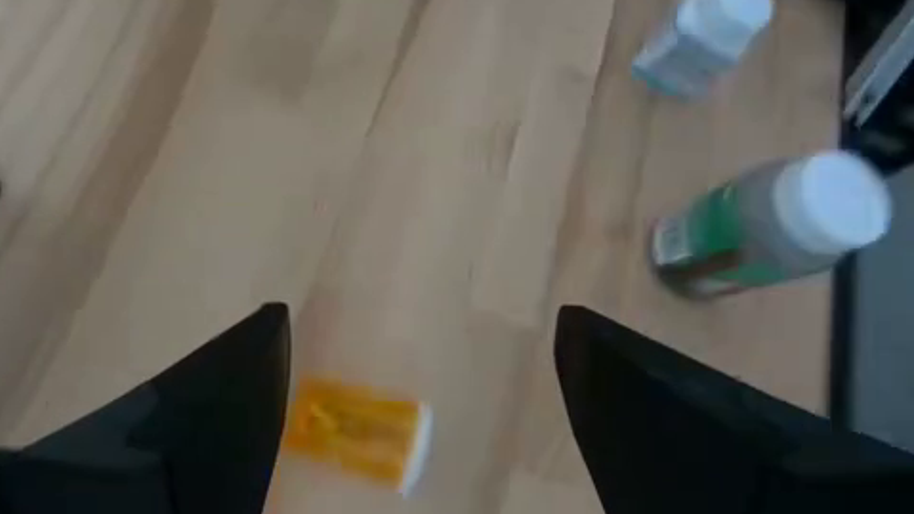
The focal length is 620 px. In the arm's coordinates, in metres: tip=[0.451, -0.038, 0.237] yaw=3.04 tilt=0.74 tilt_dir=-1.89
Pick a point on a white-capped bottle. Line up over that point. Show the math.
White-capped bottle: pixel (726, 8)
Spot straight below the gripper: (315, 424)
Error right in the picture ≈ 0.232 m
Error up in the picture ≈ 0.235 m
Picture right, in the arm's axes = (cos(yaw), sin(yaw)) = (cos(3.04), sin(3.04)) = (-0.995, 0.101)
Picture up, in the arm's axes = (-sin(yaw), cos(yaw)) = (-0.101, -0.995)
Move = error right × picture right + error up × picture up = 0.232 × (-0.995, 0.101) + 0.235 × (-0.101, -0.995) = (-0.255, -0.210) m
Goal = tip + move = (0.451, -0.038) + (-0.255, -0.210) = (0.196, -0.248) m
Distance to move = √((-0.255)² + (-0.210)²) = 0.330 m
Lined up to begin with (within 0.02 m)? 0.330 ≥ 0.02, so no
